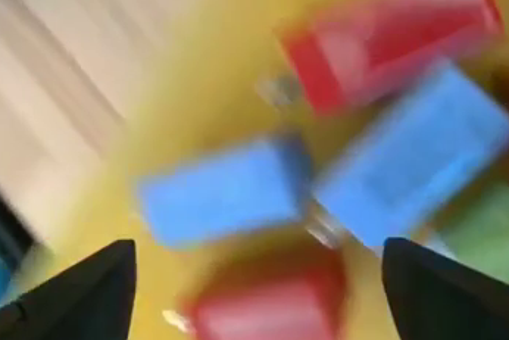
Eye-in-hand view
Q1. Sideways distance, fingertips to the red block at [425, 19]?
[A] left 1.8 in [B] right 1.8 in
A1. [B] right 1.8 in

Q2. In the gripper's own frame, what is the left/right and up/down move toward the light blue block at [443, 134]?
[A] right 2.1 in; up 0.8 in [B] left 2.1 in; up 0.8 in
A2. [A] right 2.1 in; up 0.8 in

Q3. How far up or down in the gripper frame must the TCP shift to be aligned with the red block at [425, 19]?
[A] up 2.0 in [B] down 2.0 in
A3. [A] up 2.0 in

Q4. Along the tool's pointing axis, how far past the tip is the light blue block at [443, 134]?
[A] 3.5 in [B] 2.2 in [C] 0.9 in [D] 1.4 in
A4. [D] 1.4 in

